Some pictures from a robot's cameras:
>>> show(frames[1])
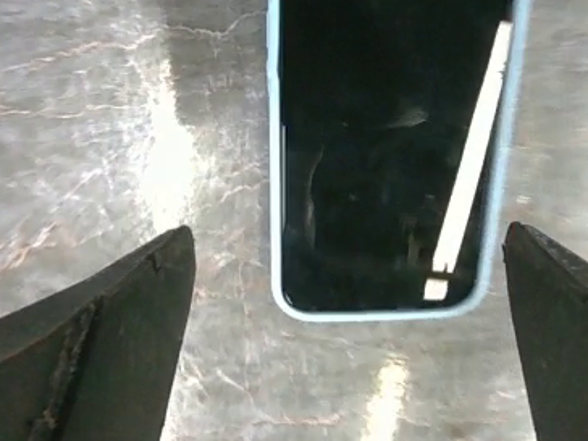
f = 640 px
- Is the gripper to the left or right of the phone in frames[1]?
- left
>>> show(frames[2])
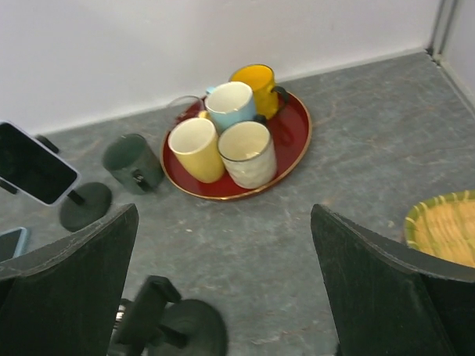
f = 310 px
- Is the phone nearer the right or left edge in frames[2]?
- left
